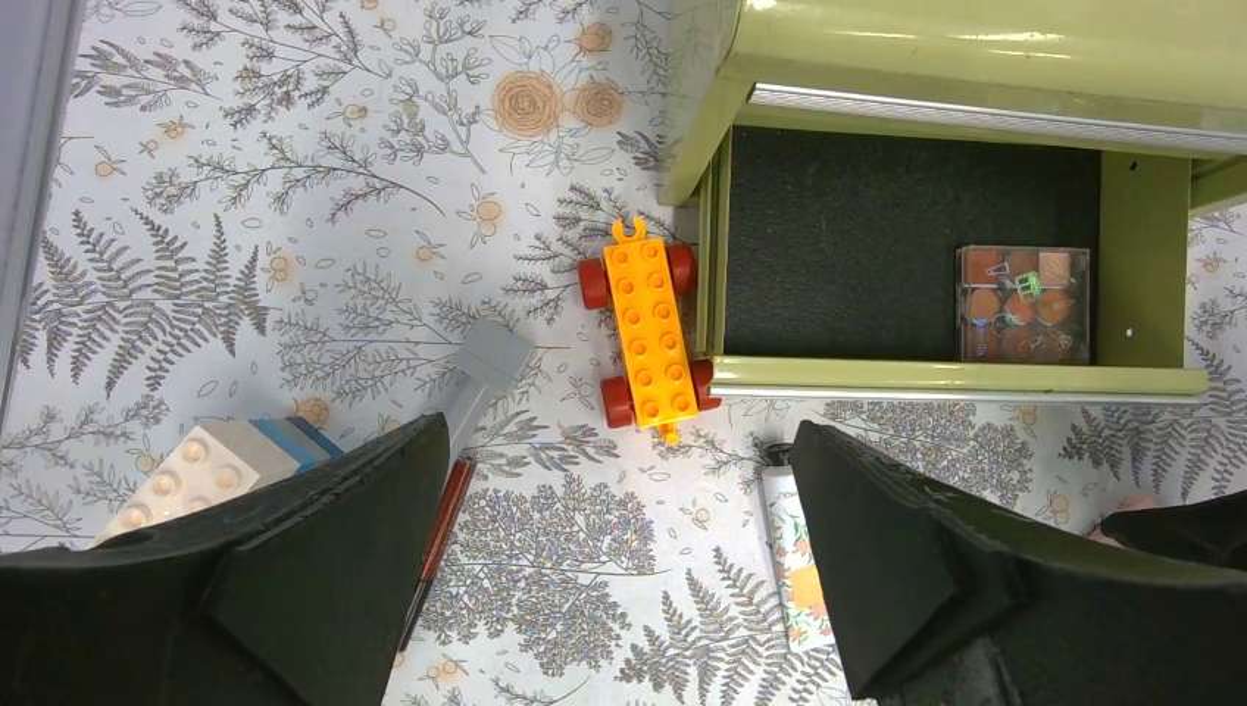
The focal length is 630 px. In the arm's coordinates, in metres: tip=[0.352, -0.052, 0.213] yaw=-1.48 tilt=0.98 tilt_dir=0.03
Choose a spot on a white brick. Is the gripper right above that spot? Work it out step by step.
White brick: pixel (191, 471)
Going straight down, the gripper lands at: (589, 431)
Offset right in the image ≈ -0.155 m
Offset up in the image ≈ -0.015 m
Image right, in the arm's axes = (cos(yaw), sin(yaw)) = (cos(-1.48), sin(-1.48)) = (0.091, -0.996)
Image up, in the arm's axes = (-sin(yaw), cos(yaw)) = (0.996, 0.091)
Move = offset right * image right + offset up * image up = -0.155 * (0.091, -0.996) + (-0.015) * (0.996, 0.091) = (-0.029, 0.153) m
Target = tip + move = (0.352, -0.052) + (-0.029, 0.153) = (0.323, 0.101) m
Length of the move = sqrt((-0.029)^2 + 0.153^2) = 0.156 m
Lined up (within 0.02 m)? 0.156 >= 0.02, so no
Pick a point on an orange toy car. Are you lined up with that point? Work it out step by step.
Orange toy car: pixel (649, 339)
Going straight down, the gripper lands at: (589, 431)
Offset right in the image ≈ 0.028 m
Offset up in the image ≈ 0.048 m
Image right, in the arm's axes = (cos(yaw), sin(yaw)) = (cos(-1.48), sin(-1.48)) = (0.091, -0.996)
Image up, in the arm's axes = (-sin(yaw), cos(yaw)) = (0.996, 0.091)
Move = offset right * image right + offset up * image up = 0.028 * (0.091, -0.996) + 0.048 * (0.996, 0.091) = (0.050, -0.024) m
Target = tip + move = (0.352, -0.052) + (0.050, -0.024) = (0.402, -0.076) m
Length of the move = sqrt(0.050^2 + (-0.024)^2) = 0.055 m
Lined up (within 0.02 m)? 0.055 >= 0.02, so no
